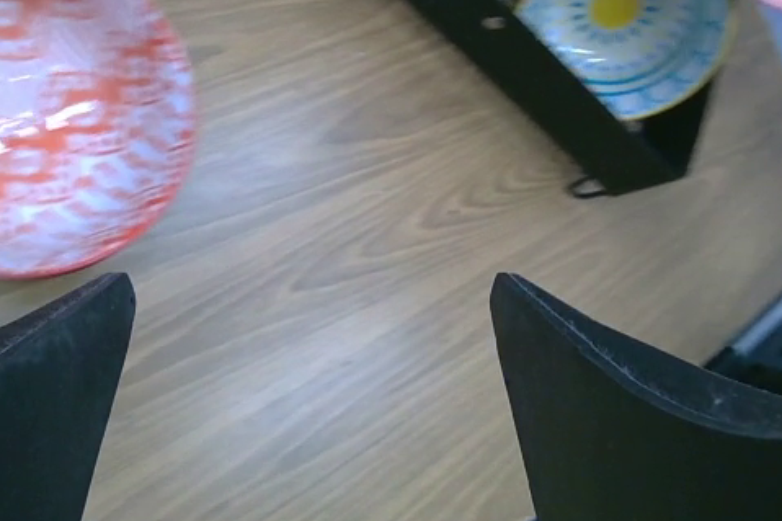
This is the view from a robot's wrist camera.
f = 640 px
Tell me whether the jaws would still fall short of the red-orange patterned bowl seen at (4, 105) once pushed 30 centimeters along their axis. Reply YES or NO. NO
How much left-right adjustment before the fingers are lined up with the red-orange patterned bowl seen at (4, 105) (cm)? Just about 12.3 centimeters left.
